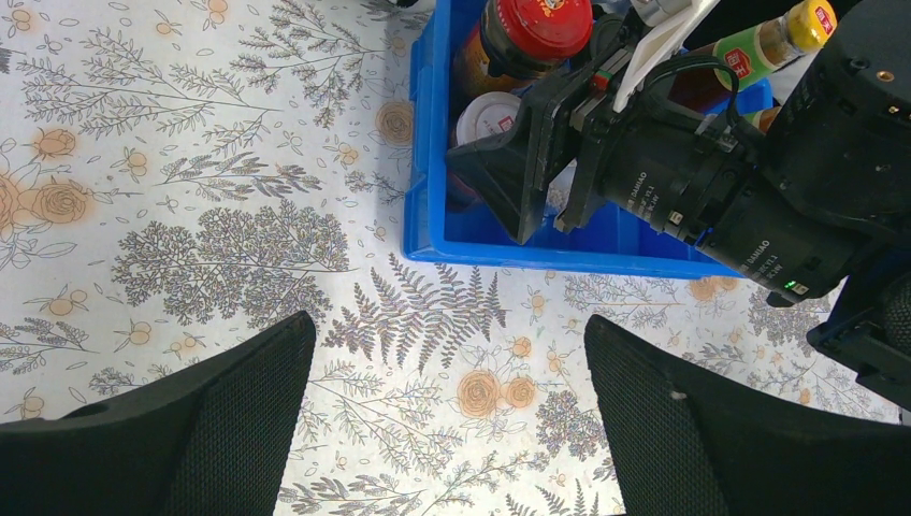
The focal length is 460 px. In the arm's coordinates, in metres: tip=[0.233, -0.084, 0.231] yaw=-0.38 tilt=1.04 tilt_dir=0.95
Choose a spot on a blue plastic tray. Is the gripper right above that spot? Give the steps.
Blue plastic tray: pixel (615, 257)
Going straight down, the gripper lands at: (344, 318)
Gap right in the image ≈ 0.188 m
Gap up in the image ≈ 0.047 m
Image right, in the arm's axes = (cos(yaw), sin(yaw)) = (cos(-0.38), sin(-0.38)) = (0.929, -0.371)
Image up, in the arm's axes = (-sin(yaw), cos(yaw)) = (0.371, 0.929)
Move = gap right × image right + gap up × image up = 0.188 × (0.929, -0.371) + 0.047 × (0.371, 0.929) = (0.192, -0.026) m
Target = tip + move = (0.233, -0.084) + (0.192, -0.026) = (0.425, -0.110) m
Length of the move = √(0.192² + (-0.026)²) = 0.194 m
Lined up (within 0.02 m)? 0.194 ≥ 0.02, so no
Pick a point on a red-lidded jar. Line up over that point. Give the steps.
Red-lidded jar: pixel (530, 32)
Going straight down, the gripper lands at: (344, 318)
Gap right in the image ≈ 0.081 m
Gap up in the image ≈ 0.169 m
Image right, in the arm's axes = (cos(yaw), sin(yaw)) = (cos(-0.38), sin(-0.38)) = (0.929, -0.371)
Image up, in the arm's axes = (-sin(yaw), cos(yaw)) = (0.371, 0.929)
Move = gap right × image right + gap up × image up = 0.081 × (0.929, -0.371) + 0.169 × (0.371, 0.929) = (0.138, 0.127) m
Target = tip + move = (0.233, -0.084) + (0.138, 0.127) = (0.371, 0.043) m
Length of the move = √(0.138² + 0.127²) = 0.188 m
Lined up already (within 0.02 m)? 0.188 ≥ 0.02, so no
